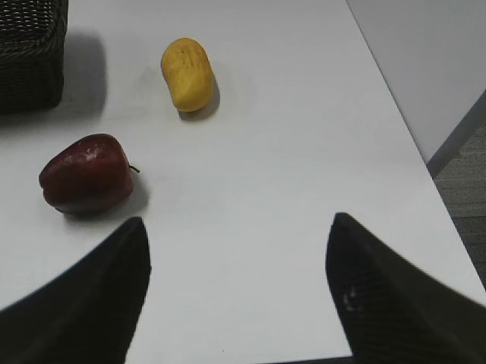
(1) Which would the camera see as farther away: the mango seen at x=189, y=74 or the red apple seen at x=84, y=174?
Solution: The mango.
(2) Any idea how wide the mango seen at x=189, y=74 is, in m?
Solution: Approximately 0.059m.
